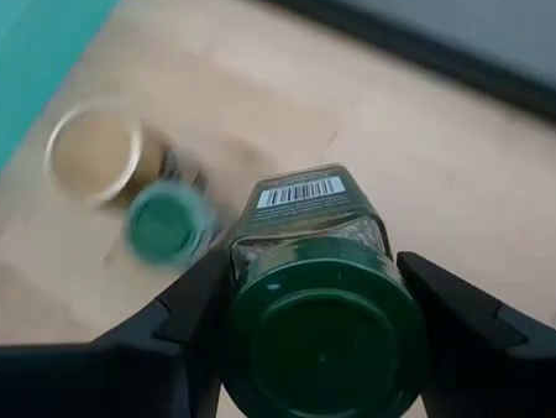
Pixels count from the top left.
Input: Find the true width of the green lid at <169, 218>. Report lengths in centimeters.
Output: I'd say 4.3 cm.
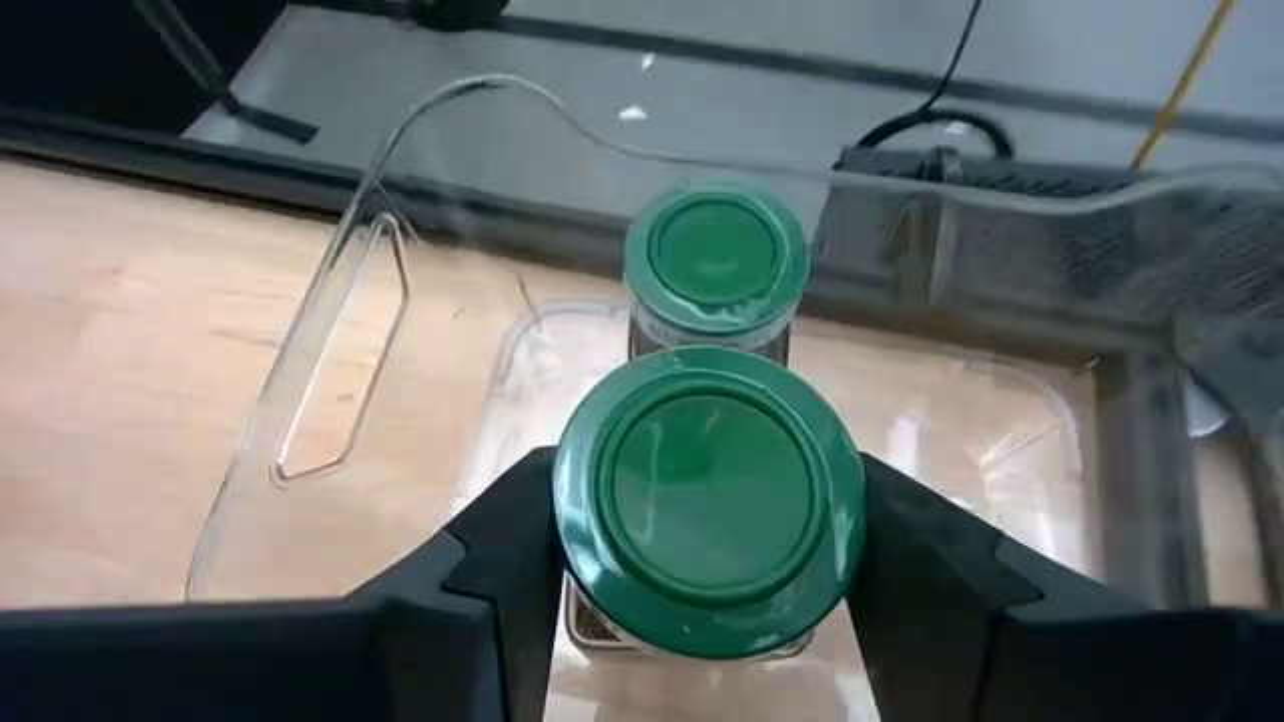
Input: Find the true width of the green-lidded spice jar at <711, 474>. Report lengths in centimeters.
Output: I'd say 4.0 cm.
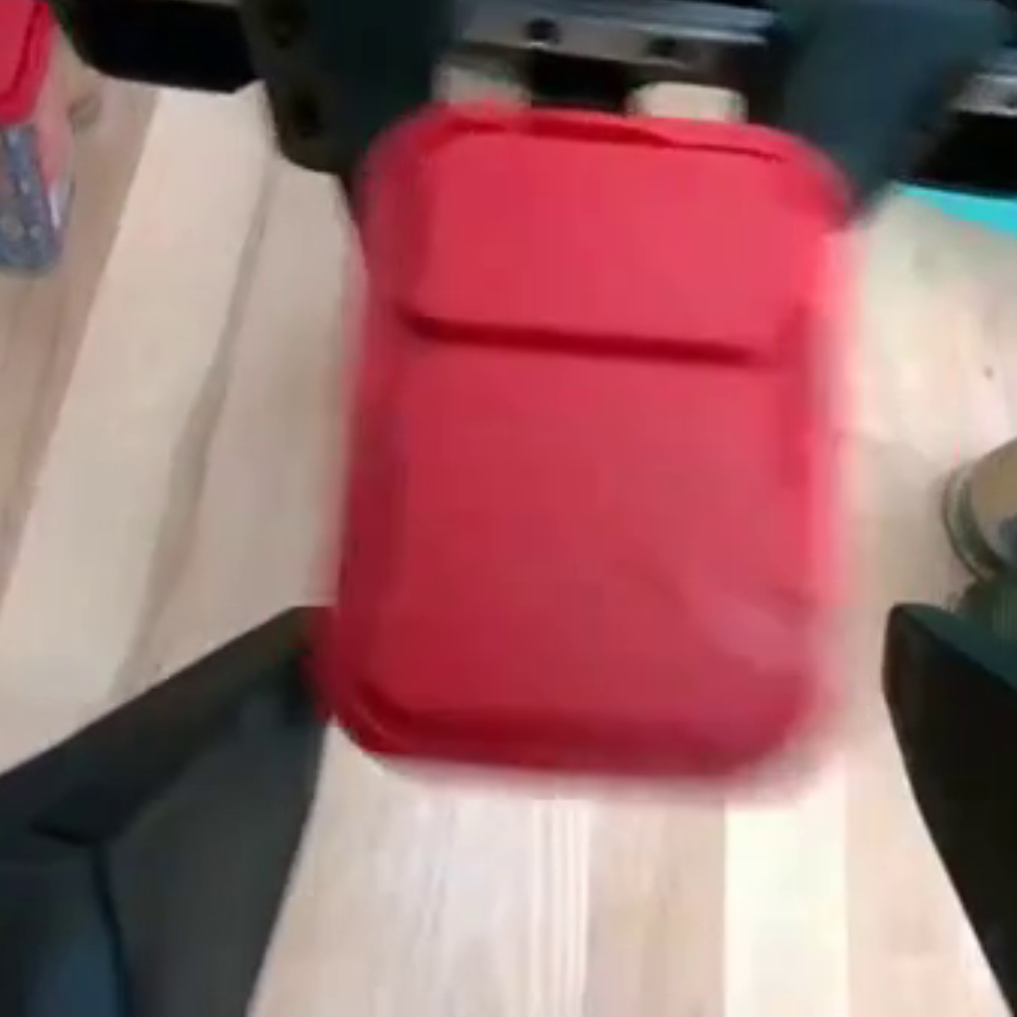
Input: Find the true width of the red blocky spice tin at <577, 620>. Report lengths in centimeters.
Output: I'd say 4.4 cm.
